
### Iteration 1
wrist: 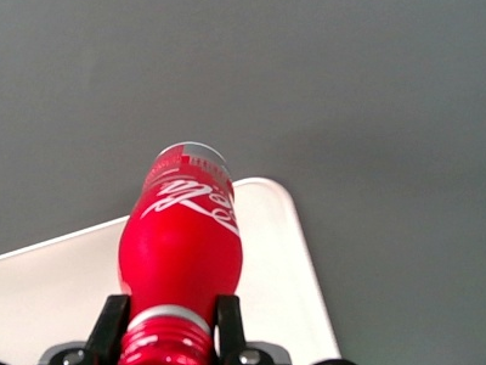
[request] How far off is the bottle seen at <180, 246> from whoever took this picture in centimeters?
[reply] Approx. 16.6 cm

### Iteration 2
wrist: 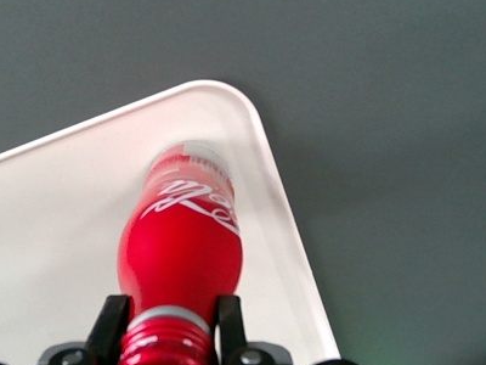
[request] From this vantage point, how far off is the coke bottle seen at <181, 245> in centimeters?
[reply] Approx. 16.7 cm
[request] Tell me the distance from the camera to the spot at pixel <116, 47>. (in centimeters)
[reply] Approx. 26.1 cm

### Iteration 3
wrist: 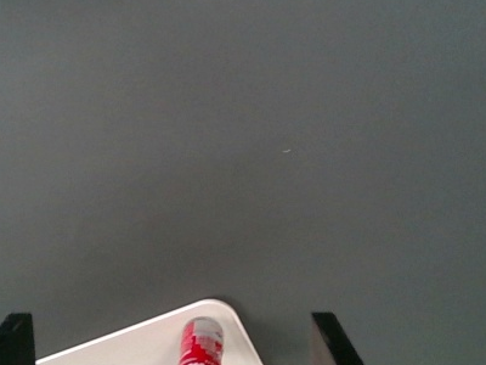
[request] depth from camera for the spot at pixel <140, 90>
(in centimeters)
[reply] Approx. 49.1 cm
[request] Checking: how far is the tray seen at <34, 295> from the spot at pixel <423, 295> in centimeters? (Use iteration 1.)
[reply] Approx. 39.9 cm
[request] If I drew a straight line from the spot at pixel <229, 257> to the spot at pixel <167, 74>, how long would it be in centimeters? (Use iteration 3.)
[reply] Approx. 22.5 cm
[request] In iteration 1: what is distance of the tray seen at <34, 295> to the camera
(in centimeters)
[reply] Approx. 46.9 cm
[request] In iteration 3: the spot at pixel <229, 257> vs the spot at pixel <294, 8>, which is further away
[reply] The spot at pixel <229, 257>
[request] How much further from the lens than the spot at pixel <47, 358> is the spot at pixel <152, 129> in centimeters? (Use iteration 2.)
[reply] Approx. 17.0 cm
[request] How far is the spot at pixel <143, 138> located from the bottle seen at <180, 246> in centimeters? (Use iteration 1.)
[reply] Approx. 28.4 cm
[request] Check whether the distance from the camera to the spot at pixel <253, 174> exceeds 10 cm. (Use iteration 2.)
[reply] Yes
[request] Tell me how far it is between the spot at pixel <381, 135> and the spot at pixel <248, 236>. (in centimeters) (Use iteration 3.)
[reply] Approx. 18.5 cm
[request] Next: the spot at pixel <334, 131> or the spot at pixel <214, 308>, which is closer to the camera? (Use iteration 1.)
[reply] The spot at pixel <214, 308>
